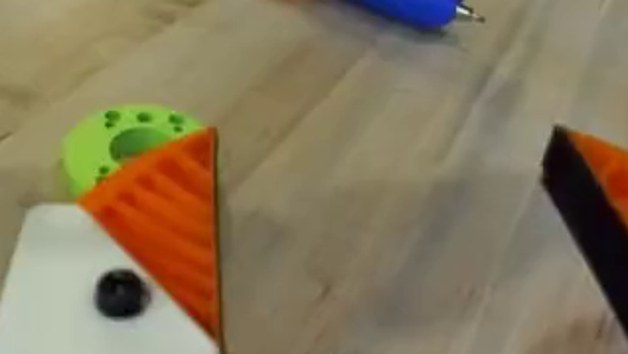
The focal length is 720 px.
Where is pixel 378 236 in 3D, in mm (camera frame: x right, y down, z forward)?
(35, 32, 412)

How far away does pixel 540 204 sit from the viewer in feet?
1.507

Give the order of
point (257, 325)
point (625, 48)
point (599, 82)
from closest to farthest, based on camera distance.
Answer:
point (257, 325) < point (599, 82) < point (625, 48)

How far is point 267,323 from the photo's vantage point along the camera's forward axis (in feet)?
1.157

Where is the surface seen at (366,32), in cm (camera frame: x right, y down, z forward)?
(4.1, -11.6, 58.2)

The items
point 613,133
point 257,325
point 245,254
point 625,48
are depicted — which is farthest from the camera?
point 625,48

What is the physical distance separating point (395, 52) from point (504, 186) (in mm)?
154

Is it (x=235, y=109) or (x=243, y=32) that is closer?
(x=235, y=109)

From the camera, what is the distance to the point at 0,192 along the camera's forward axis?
378 mm

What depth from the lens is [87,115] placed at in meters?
0.441

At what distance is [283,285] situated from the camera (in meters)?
0.371

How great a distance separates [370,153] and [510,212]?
0.089 m

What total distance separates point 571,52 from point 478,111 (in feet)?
0.463

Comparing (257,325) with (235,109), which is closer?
(257,325)

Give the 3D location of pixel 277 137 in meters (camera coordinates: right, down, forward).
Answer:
(-0.024, -0.025, 0.461)

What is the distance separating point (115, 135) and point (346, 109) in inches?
6.63

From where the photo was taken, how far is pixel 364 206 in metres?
0.428

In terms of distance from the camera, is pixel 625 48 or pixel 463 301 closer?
pixel 463 301

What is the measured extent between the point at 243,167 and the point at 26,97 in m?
0.150

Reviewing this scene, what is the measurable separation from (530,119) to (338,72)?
0.448ft

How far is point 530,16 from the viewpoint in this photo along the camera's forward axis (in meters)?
0.651

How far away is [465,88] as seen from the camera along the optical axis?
21.46 inches

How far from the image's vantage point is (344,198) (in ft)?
1.413
